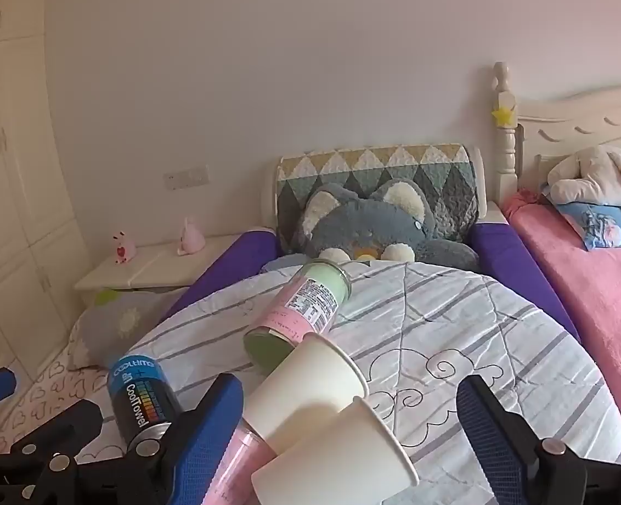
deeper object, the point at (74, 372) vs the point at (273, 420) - the point at (74, 372)
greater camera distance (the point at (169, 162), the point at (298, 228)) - the point at (169, 162)
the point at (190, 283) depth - 118.0 cm
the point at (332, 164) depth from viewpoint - 112.1 cm
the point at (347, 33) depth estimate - 104.0 cm
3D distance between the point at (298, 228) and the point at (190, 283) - 44.6 cm
